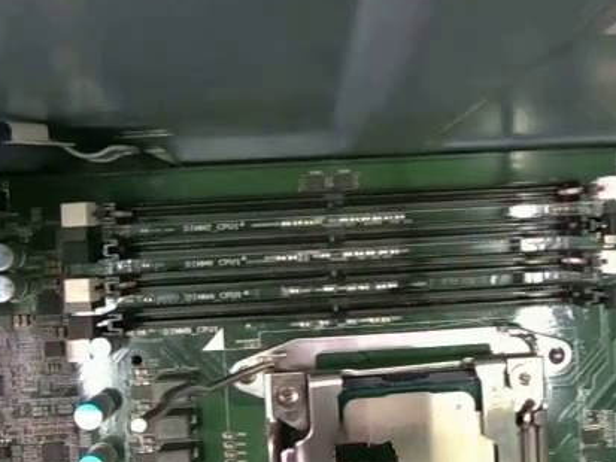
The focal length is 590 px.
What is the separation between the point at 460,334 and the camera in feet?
0.57

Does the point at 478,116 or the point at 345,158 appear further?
the point at 345,158

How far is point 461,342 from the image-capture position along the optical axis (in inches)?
6.87

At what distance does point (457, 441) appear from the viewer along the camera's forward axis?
0.556 feet

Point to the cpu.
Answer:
[446, 426]

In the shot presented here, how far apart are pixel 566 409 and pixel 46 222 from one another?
0.545 ft

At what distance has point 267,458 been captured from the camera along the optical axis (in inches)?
6.96

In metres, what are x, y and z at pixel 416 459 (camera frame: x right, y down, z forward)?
(0.032, 0.066, 0.169)

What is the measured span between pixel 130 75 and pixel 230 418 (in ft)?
0.37

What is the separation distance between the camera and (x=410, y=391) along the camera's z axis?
0.557ft

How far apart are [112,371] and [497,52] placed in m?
0.14

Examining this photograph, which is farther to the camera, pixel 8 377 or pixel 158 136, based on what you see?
pixel 8 377

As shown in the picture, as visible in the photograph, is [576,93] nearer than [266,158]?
Yes

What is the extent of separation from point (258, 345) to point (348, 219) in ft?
0.15

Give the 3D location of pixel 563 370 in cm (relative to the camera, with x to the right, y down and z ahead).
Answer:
(7.8, 4.3, 17.7)

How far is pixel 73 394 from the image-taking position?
17.6 cm

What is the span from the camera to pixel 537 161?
17.6 centimetres

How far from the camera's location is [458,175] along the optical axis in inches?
6.93
